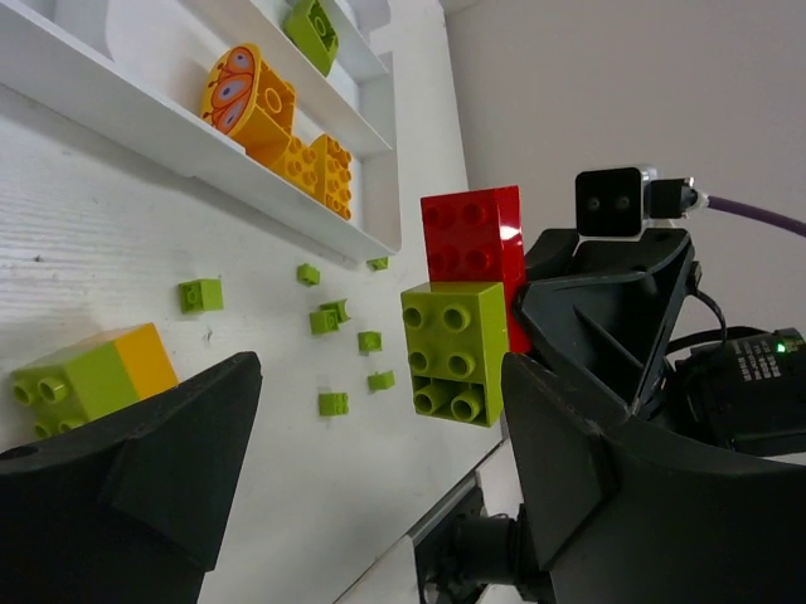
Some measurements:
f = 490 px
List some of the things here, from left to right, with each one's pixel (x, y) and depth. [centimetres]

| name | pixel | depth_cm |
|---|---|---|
| white plastic tray | [130, 73] | 18.5 |
| orange toy block | [243, 98] | 24.9 |
| orange toy block | [297, 164] | 31.1 |
| small green block | [306, 274] | 33.6 |
| small green block | [323, 322] | 34.1 |
| small green block | [333, 404] | 33.7 |
| orange toy block | [334, 175] | 35.8 |
| small green block | [339, 306] | 35.2 |
| small green block | [369, 341] | 40.2 |
| small green block | [377, 381] | 40.6 |

